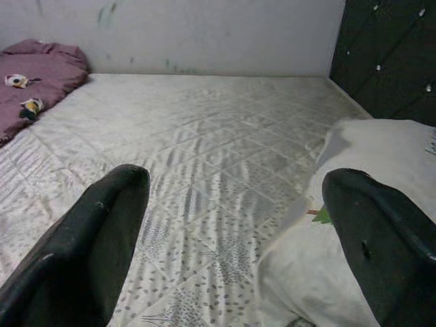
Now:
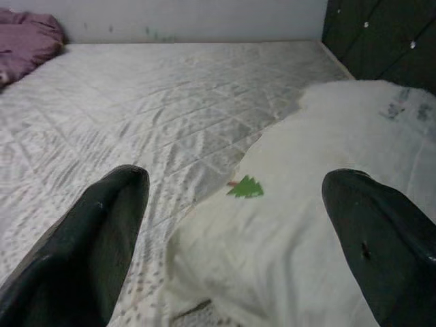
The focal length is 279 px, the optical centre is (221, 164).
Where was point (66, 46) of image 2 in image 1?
[89, 75]
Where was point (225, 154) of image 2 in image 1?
[272, 183]
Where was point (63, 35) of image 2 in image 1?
[86, 64]
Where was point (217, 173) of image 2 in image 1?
[269, 200]
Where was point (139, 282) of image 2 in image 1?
[227, 303]
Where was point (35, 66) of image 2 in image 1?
[65, 94]
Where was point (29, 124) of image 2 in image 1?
[75, 151]
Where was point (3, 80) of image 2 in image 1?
[39, 107]
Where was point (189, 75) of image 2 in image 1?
[216, 107]
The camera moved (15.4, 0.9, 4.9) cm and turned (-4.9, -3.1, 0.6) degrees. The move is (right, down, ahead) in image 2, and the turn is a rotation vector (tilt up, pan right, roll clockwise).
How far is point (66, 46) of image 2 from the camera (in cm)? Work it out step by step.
Match in image 1: (89, 75)
Lens distortion: small
With the camera's turn undone = (89, 75) rotated by (4.9, 3.1, -0.6) degrees = (102, 52)
Disparity in x = 102 − 66 = 36 px
Pixels from centre = 102 − 221 = -119 px
Depth = (focal length × move right − pixels from centre × move ahead) ÷ disparity = (279 × 15.4 − (-119) × 4.9) ÷ 36 = (4296.6 − (-583.1)) ÷ 36 = 4879.7 ÷ 36 = 135.5 cm
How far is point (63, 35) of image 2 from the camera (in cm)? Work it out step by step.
Match in image 1: (86, 64)
Lens distortion: small
With the camera's turn undone = (86, 64) rotated by (4.9, 3.1, -0.6) degrees = (99, 40)
Disparity in x = 99 − 63 = 36 px
Pixels from centre = 99 − 221 = -122 px
Depth = (focal length × move right − pixels from centre × move ahead) ÷ disparity = (279 × 15.4 − (-122) × 4.9) ÷ 36 = (4296.6 − (-597.8)) ÷ 36 = 4894.4 ÷ 36 = 136.0 cm
